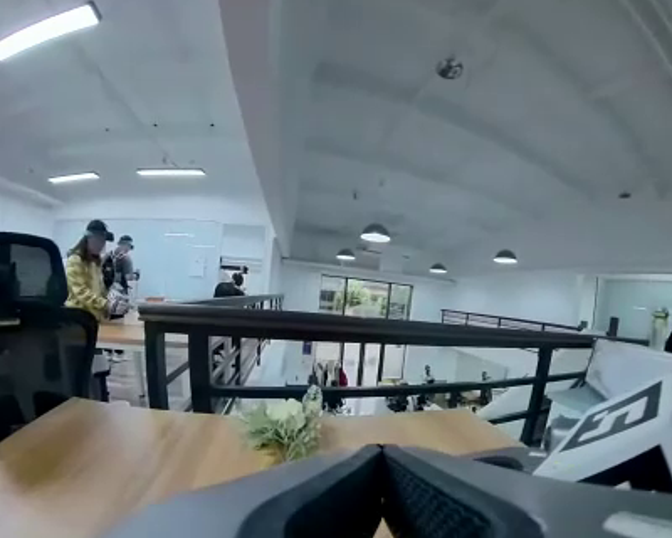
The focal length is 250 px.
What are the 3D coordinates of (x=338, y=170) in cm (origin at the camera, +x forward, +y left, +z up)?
(522.1, -1.6, 200.7)

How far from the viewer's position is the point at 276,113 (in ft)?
5.533

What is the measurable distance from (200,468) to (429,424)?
0.558 metres

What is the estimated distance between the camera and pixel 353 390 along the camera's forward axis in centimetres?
76.5

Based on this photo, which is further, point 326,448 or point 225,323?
point 225,323

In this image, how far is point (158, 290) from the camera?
14.853ft

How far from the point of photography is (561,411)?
682mm

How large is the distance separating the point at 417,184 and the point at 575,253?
400.2 cm

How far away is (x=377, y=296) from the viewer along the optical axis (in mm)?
6974

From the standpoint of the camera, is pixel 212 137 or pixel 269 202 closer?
pixel 269 202

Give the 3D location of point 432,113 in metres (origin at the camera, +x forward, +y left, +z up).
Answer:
(3.238, -1.239, 2.233)

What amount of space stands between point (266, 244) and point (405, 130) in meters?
3.284

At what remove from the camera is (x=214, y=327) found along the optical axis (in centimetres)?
69.5

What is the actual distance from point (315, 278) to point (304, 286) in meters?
0.361

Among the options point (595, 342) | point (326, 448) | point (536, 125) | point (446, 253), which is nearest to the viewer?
point (326, 448)

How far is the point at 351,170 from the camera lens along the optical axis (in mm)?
5160

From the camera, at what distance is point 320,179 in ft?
18.511
